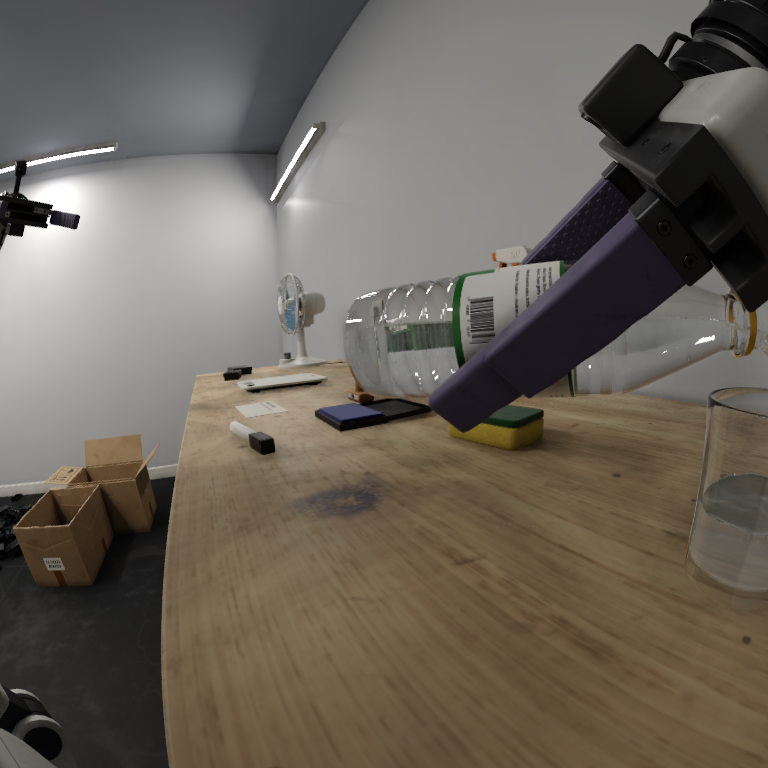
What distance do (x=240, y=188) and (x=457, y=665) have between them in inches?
131.49

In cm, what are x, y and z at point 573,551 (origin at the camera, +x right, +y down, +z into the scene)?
(10.8, 9.5, 17.6)

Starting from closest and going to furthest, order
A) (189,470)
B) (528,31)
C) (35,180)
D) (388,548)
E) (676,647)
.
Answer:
(676,647) < (388,548) < (189,470) < (528,31) < (35,180)

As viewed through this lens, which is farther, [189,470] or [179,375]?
[179,375]

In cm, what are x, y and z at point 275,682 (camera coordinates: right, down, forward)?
(-4.2, 11.5, 10.5)

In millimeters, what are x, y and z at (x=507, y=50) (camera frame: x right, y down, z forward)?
(308, -833, 620)

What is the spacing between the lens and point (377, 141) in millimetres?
1240

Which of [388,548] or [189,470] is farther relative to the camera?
[189,470]

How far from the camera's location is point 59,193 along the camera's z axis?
191.0 centimetres

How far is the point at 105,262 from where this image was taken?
2226 mm

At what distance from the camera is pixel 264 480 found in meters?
0.317

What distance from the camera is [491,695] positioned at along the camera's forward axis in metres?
0.095

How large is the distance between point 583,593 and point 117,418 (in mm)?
3171

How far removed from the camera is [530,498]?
0.250 m

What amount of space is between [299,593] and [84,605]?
5.782 ft

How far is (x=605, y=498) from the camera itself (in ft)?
0.752

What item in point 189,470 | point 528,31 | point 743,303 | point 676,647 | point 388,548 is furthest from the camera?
point 528,31

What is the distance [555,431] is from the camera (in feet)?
1.325

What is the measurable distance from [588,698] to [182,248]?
3.193 metres

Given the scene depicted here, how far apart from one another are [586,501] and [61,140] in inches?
132.57

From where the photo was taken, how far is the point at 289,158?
239.4 cm

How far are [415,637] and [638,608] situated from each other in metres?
0.104

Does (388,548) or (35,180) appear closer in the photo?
(388,548)
